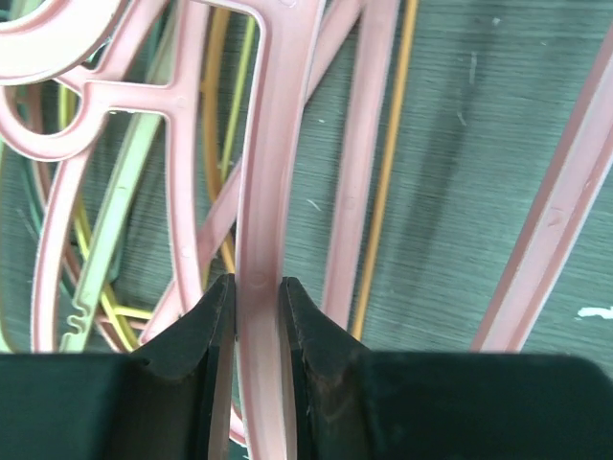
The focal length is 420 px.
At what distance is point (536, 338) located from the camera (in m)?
0.243

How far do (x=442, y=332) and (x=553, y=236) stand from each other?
0.372 ft

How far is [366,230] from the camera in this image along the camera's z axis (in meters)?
0.254

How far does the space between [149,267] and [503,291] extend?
0.736 feet

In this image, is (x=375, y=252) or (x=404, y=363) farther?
(x=375, y=252)

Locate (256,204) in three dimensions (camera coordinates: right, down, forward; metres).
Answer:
(-0.016, -0.008, 0.129)

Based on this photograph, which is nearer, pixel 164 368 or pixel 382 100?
pixel 164 368

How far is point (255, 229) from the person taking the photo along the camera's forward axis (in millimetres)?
131

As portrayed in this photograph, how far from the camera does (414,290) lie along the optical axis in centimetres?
25.4

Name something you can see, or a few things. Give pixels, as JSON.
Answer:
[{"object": "pink hanger", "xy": [271, 144]}]

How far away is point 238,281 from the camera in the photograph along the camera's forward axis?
0.436 ft

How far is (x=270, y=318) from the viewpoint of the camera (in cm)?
13.9

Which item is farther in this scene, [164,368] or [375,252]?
[375,252]

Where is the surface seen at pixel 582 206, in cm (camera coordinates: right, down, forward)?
(9.6, -0.8, 15.4)

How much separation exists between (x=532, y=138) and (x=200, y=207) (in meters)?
0.192

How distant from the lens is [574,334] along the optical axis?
0.240m

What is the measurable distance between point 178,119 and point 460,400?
0.198 m

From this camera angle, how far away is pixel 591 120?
0.148 meters
